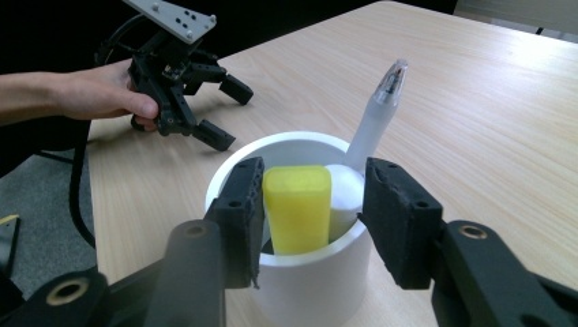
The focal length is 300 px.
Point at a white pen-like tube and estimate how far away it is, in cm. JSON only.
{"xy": [379, 109], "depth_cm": 11.9}
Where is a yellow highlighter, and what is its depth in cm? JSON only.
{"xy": [296, 184], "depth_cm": 9.3}
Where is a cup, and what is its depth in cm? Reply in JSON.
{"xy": [310, 294], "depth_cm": 14.0}
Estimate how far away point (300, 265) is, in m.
0.120
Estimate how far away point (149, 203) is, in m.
0.292
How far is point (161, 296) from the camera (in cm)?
5.1
